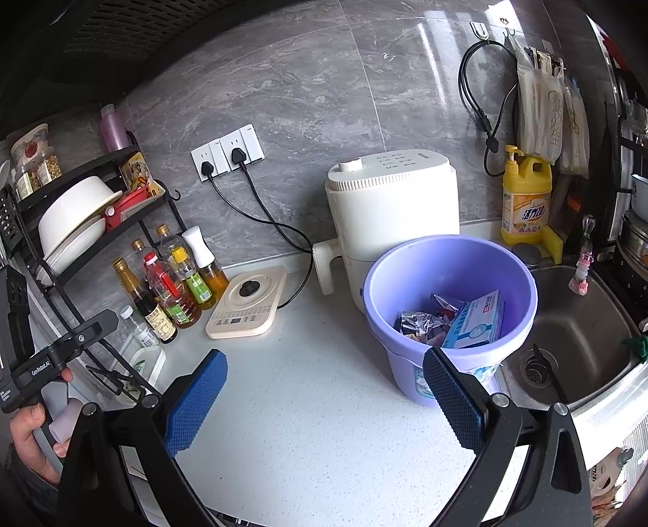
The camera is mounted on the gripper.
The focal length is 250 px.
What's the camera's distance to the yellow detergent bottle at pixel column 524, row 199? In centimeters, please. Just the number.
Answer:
39.6
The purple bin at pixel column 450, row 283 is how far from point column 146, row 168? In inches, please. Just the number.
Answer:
28.6
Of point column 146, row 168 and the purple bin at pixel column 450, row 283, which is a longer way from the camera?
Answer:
point column 146, row 168
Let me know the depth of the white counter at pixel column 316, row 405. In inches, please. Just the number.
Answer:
13.3
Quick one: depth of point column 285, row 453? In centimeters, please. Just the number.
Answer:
28.1
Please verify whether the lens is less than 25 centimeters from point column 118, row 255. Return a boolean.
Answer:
false
